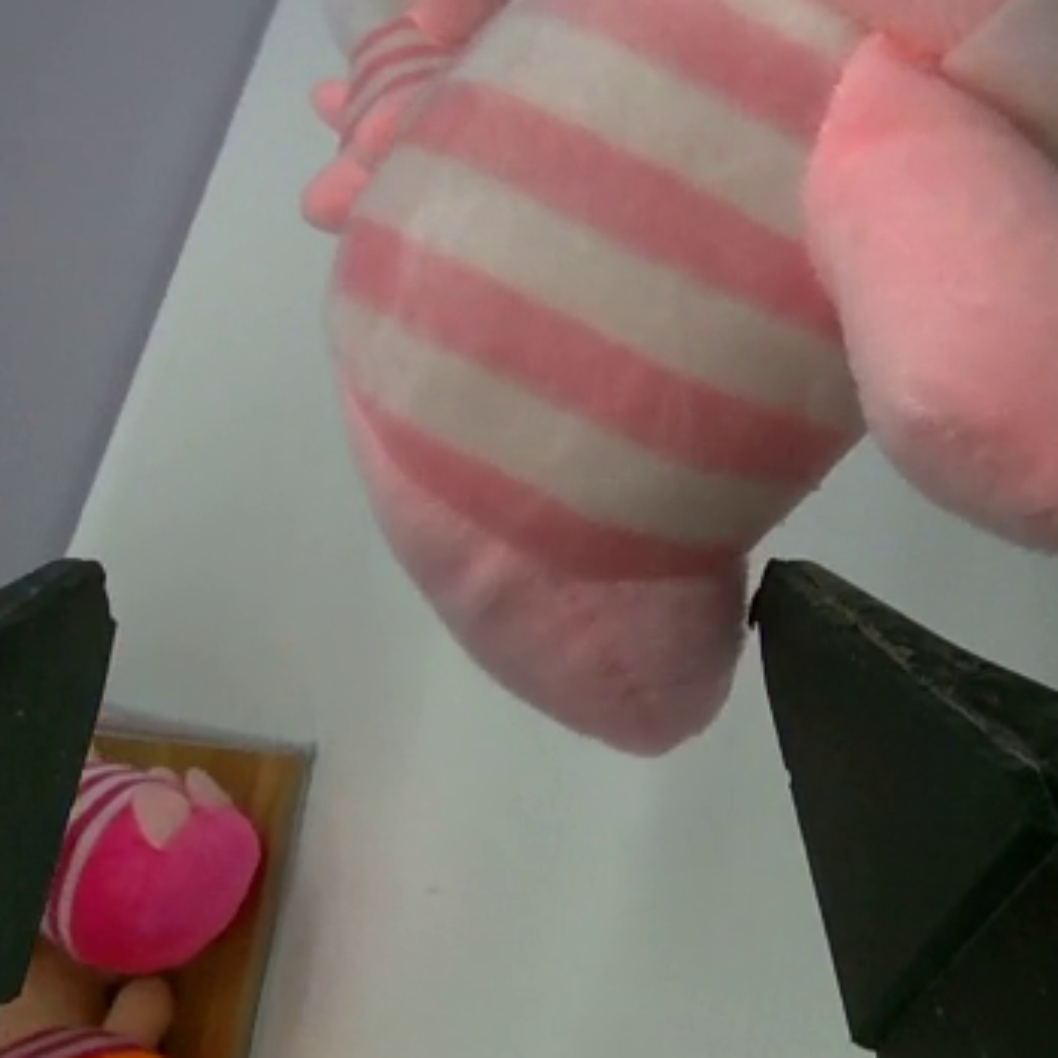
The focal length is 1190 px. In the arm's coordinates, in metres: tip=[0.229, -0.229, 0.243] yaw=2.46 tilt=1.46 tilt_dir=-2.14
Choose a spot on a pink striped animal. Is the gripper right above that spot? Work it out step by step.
Pink striped animal: pixel (735, 210)
Going straight down, the gripper lands at: (432, 576)
Error right in the picture ≈ 0.055 m
Error up in the picture ≈ 0.020 m
Picture right, in the arm's axes = (cos(yaw), sin(yaw)) = (cos(2.46), sin(2.46)) = (-0.777, 0.630)
Picture up, in the arm's axes = (-sin(yaw), cos(yaw)) = (-0.630, -0.777)
Move = error right × picture right + error up × picture up = 0.055 × (-0.777, 0.630) + 0.020 × (-0.630, -0.777) = (-0.055, 0.019) m
Goal = tip + move = (0.229, -0.229) + (-0.055, 0.019) = (0.174, -0.210) m
Distance to move = √((-0.055)² + 0.019²) = 0.058 m
Lined up (within 0.02 m)? 0.058 ≥ 0.02, so no
